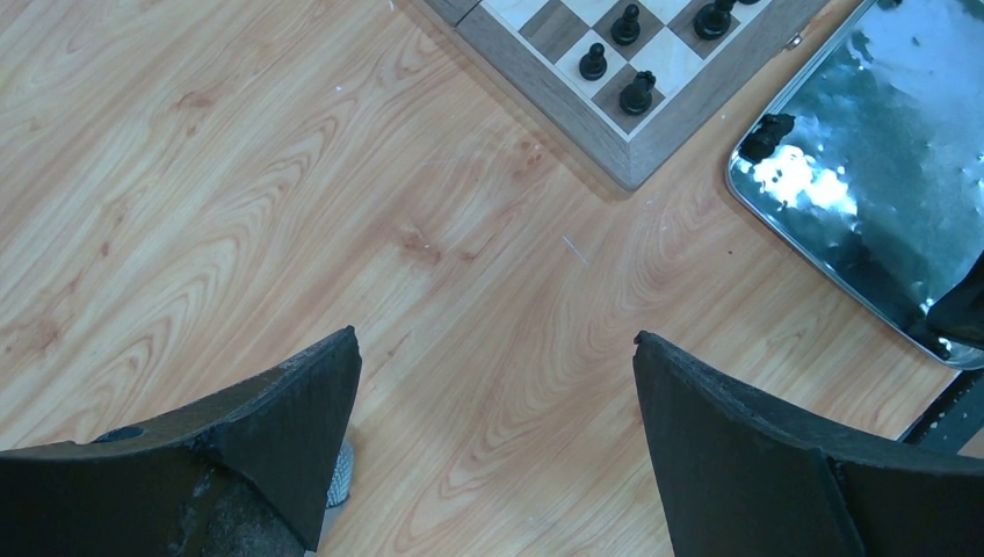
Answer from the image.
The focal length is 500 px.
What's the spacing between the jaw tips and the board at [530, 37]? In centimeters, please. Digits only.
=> 21.5
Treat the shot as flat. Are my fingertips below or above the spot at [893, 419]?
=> above
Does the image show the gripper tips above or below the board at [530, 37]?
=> below
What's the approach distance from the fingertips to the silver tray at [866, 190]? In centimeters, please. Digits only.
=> 14.7
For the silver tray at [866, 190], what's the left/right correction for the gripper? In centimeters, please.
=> right 21.6
